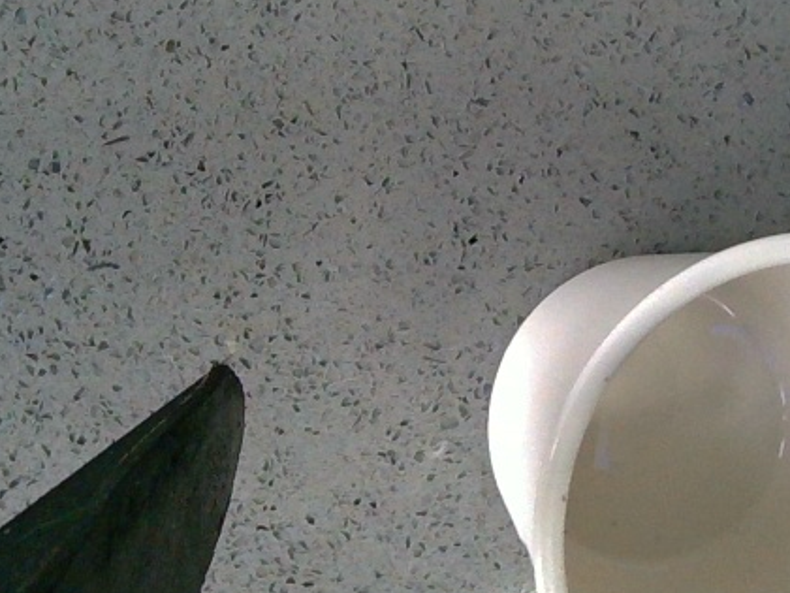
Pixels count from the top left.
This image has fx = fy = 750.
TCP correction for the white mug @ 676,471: 4.5cm right, 8.2cm down
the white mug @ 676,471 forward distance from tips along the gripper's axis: 6.2cm
